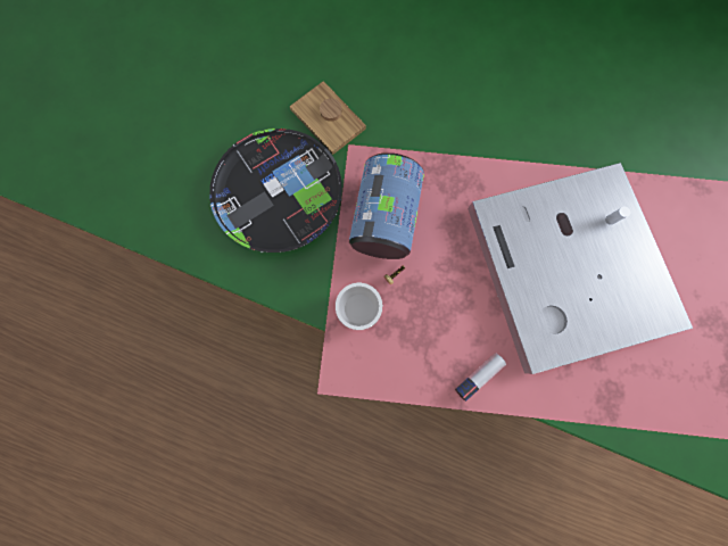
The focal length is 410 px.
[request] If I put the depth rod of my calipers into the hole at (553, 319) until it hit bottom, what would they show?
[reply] 0.007 m
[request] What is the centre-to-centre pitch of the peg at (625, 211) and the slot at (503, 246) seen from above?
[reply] 0.139 m
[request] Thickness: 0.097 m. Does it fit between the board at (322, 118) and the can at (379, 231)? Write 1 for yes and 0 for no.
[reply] 0
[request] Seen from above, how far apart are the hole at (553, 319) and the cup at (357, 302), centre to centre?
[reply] 0.228 m
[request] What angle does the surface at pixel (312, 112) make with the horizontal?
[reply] 0 deg
